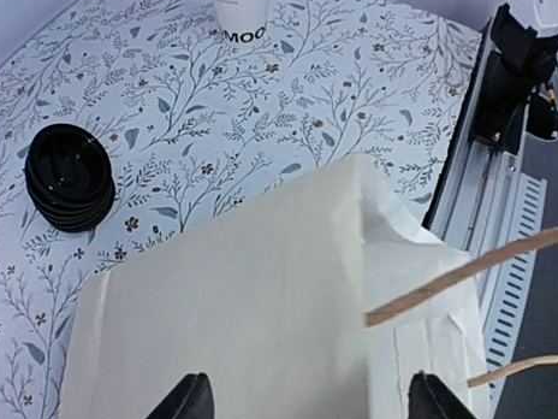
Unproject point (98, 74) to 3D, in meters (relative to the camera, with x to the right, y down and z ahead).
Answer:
(-0.269, -0.194, 0.543)

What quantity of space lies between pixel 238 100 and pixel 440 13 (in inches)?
17.08

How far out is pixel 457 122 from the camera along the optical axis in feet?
1.615

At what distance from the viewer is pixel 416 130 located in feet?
1.575

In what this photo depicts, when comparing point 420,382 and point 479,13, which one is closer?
point 420,382

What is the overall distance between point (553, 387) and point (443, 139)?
317mm

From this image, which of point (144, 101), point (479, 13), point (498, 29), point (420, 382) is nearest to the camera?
point (420, 382)

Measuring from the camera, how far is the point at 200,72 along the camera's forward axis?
21.03 inches

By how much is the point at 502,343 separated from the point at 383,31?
1.545 feet

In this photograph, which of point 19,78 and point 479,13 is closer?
point 19,78

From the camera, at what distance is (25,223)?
428 mm

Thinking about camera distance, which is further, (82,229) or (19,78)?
(19,78)

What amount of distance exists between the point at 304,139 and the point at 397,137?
11.2cm

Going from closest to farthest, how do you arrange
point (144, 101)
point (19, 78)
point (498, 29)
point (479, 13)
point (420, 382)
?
point (420, 382) < point (498, 29) < point (144, 101) < point (19, 78) < point (479, 13)

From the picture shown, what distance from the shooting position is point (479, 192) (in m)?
0.434

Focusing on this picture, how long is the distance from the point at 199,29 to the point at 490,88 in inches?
17.18

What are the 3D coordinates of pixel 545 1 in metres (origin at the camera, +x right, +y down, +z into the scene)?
(0.275, -0.214, 0.324)

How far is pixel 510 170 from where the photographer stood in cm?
44.7

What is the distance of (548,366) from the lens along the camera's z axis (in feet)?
1.092

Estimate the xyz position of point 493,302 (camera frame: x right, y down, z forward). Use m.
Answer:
(0.216, 0.098, 0.371)

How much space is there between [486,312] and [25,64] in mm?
745

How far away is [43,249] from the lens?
412 mm

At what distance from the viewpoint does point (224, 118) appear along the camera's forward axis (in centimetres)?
49.4
